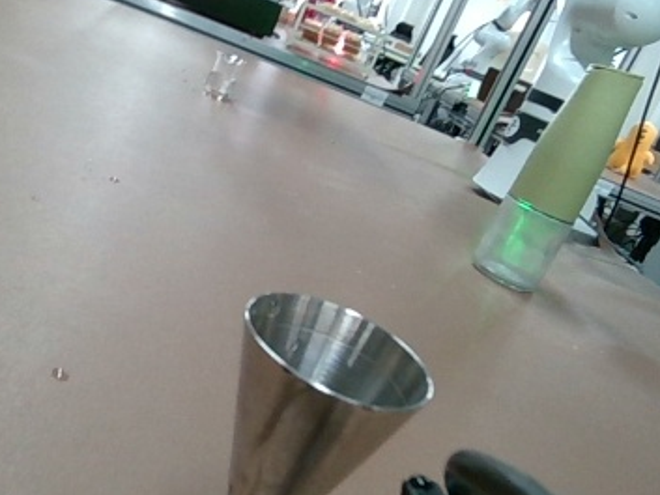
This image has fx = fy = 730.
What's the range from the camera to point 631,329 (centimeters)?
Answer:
approximately 82.7 centimeters
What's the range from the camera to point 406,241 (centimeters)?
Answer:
approximately 77.2 centimeters
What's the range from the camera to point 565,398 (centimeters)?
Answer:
approximately 55.7 centimeters
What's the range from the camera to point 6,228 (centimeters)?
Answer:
approximately 41.3 centimeters
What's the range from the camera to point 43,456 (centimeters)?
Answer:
approximately 26.2 centimeters
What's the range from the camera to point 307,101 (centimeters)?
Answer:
approximately 144.8 centimeters
